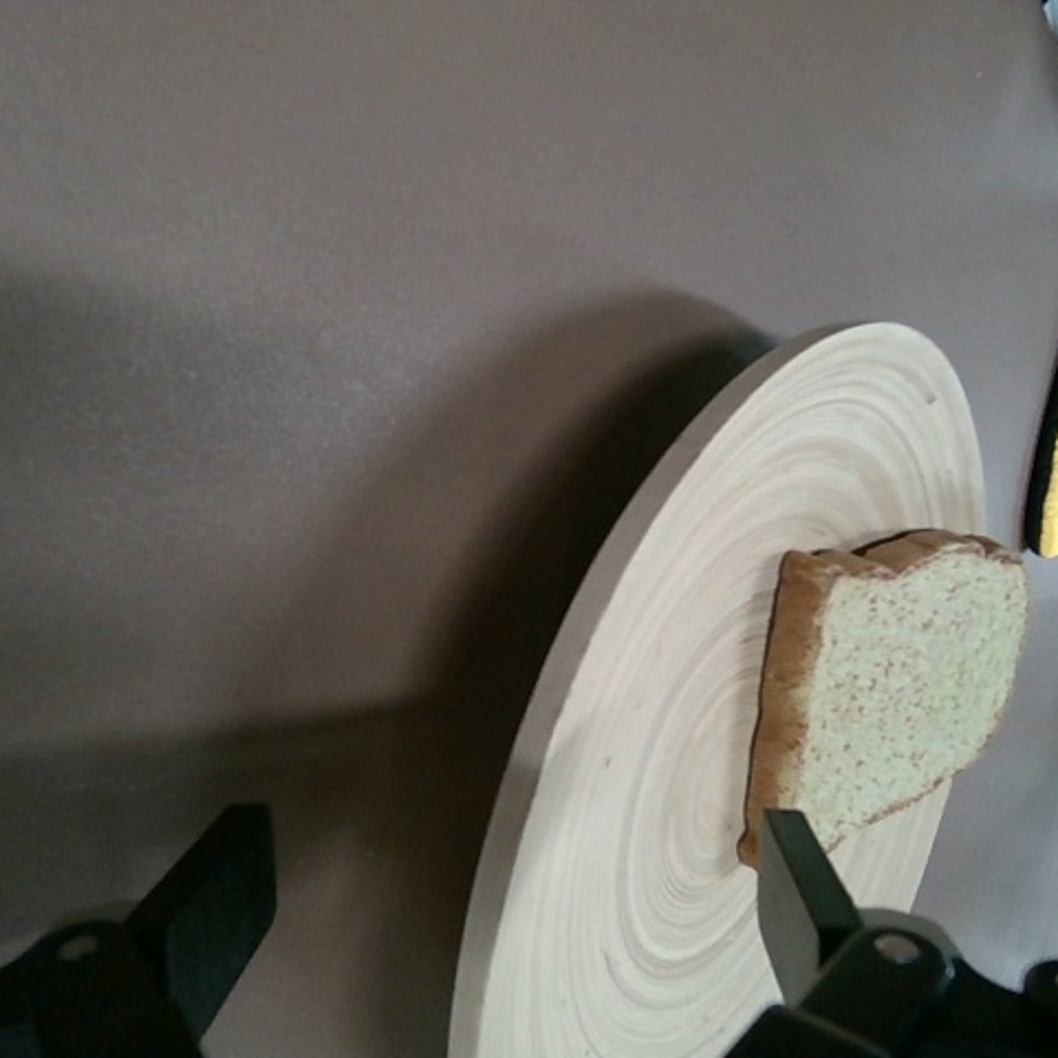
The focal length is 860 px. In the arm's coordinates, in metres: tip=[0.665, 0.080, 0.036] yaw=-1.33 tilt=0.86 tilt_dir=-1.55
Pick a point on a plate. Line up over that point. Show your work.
Plate: at (741, 662)
Going straight down, the gripper lands at: (500, 853)
Error right in the picture ≈ 0.133 m
Error up in the picture ≈ -0.010 m (measured in the arm's xy plane; from this camera angle, the point appears above the landing spot)
Picture right, in the arm's axes = (cos(yaw), sin(yaw)) = (cos(-1.33), sin(-1.33)) = (0.238, -0.971)
Picture up, in the arm's axes = (-sin(yaw), cos(yaw)) = (0.971, 0.238)
Move = error right × picture right + error up × picture up = 0.133 × (0.238, -0.971) + (-0.010) × (0.971, 0.238) = (0.022, -0.132) m
New position = tip + move = (0.665, 0.080) + (0.022, -0.132) = (0.687, -0.052) m
Length of the move = √(0.022² + (-0.132)²) = 0.134 m
Lined up before the move (within 0.02 m)? 0.134 ≥ 0.02, so no
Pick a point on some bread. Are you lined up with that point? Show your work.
Bread: at (893, 684)
Going straight down, the gripper lands at: (500, 853)
Error right in the picture ≈ 0.198 m
Error up in the picture ≈ -0.032 m (measured in the arm's xy plane; from this camera angle, the point appears above the landing spot)
Picture right, in the arm's axes = (cos(yaw), sin(yaw)) = (cos(-1.33), sin(-1.33)) = (0.238, -0.971)
Picture up, in the arm's axes = (-sin(yaw), cos(yaw)) = (0.971, 0.238)
Move = error right × picture right + error up × picture up = 0.198 × (0.238, -0.971) + (-0.032) × (0.971, 0.238) = (0.016, -0.200) m
New position = tip + move = (0.665, 0.080) + (0.016, -0.200) = (0.681, -0.120) m
Length of the move = √(0.016² + (-0.200)²) = 0.201 m
Lined up (within 0.02 m)? 0.201 ≥ 0.02, so no
